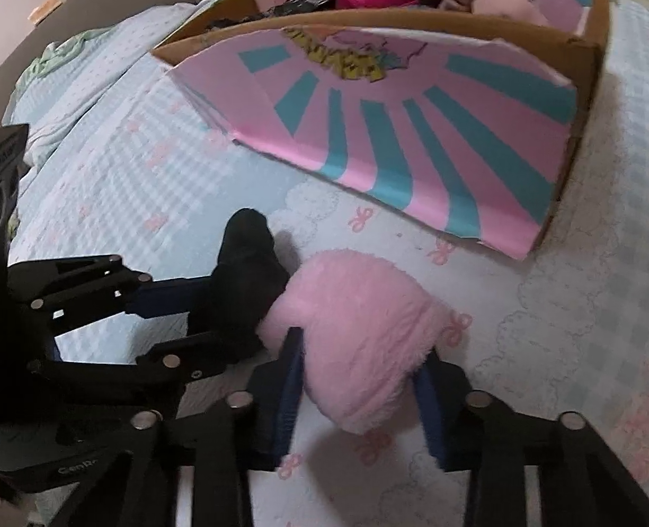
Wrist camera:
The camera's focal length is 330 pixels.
Which is the far one, the point at column 115, row 341 or the pink fluffy roll at column 366, row 318?

point at column 115, row 341

What's the range from the camera to the point at column 621, row 204? Answer in mm. Leave out the unit.

101

Estimate the distance from the camera to the point at column 93, row 330. Answer in mm. Leave out the unit.

193

Find the distance between the point at column 359, row 261 and the camera. Answer in mm. Leave out the unit.

112

How far is the pink fluffy roll at column 366, row 318 away from the point at column 550, row 207? Answer in mm. Leave out the unit.

70

From the camera, how far is the point at column 106, row 246? Answer in mm. Leave out the unit.

239

